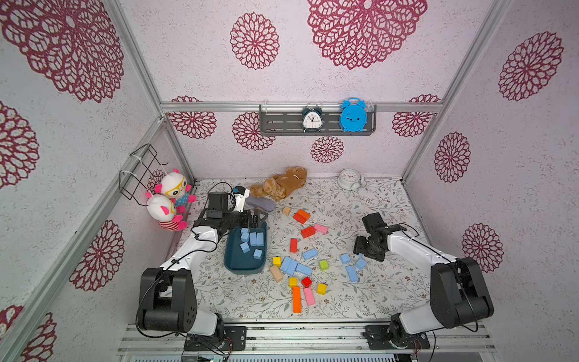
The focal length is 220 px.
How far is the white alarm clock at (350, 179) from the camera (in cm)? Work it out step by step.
Edges: (341, 170), (359, 188)
Actual span ≈ 14.0 cm
Span in pixels = √((359 - 341)² + (188 - 170)²) = 25 px
Distance from the camera = focal length · actual span / span in pixels = 220 · 14.0 / 25 = 123.2 cm
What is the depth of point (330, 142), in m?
1.119
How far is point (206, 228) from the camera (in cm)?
60.9
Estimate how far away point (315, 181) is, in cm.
123.7
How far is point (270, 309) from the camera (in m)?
0.820
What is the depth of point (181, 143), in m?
1.099
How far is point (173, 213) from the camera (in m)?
0.879
